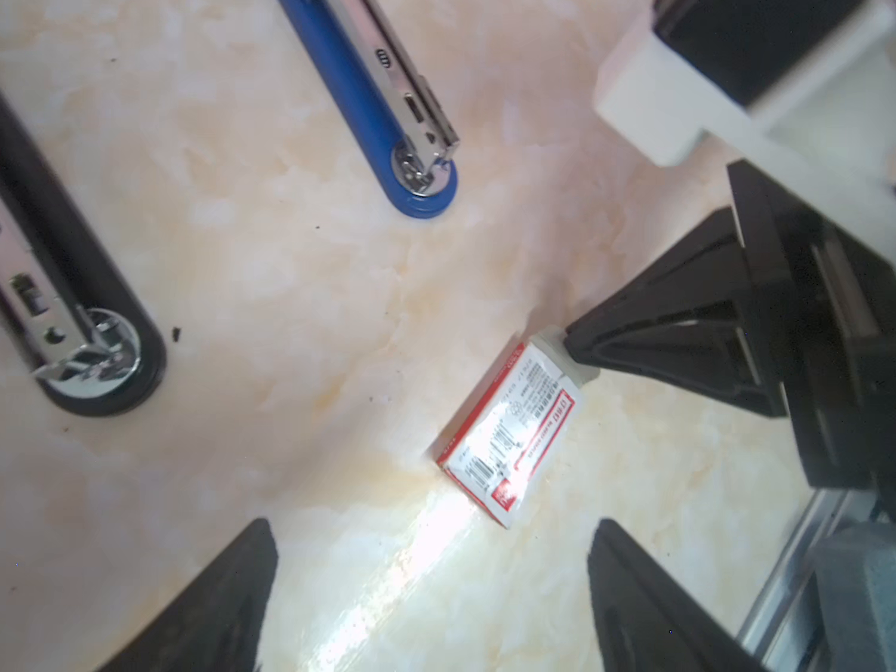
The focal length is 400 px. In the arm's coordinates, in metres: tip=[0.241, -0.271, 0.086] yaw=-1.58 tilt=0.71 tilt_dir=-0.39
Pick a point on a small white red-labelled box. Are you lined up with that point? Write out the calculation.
Small white red-labelled box: at (495, 456)
Spot straight below the gripper: (368, 479)
Offset right in the picture ≈ 0.056 m
Offset up in the picture ≈ 0.007 m
Picture right, in the arm's axes = (cos(yaw), sin(yaw)) = (cos(-1.58), sin(-1.58)) = (-0.009, -1.000)
Picture up, in the arm's axes = (-sin(yaw), cos(yaw)) = (1.000, -0.009)
Move = offset right · picture right + offset up · picture up = 0.056 · (-0.009, -1.000) + 0.007 · (1.000, -0.009) = (0.006, -0.056) m
Goal = tip + move = (0.241, -0.271) + (0.006, -0.056) = (0.247, -0.327) m
Distance to move = √(0.006² + (-0.056)²) = 0.056 m
Lined up (within 0.02 m)? 0.056 ≥ 0.02, so no
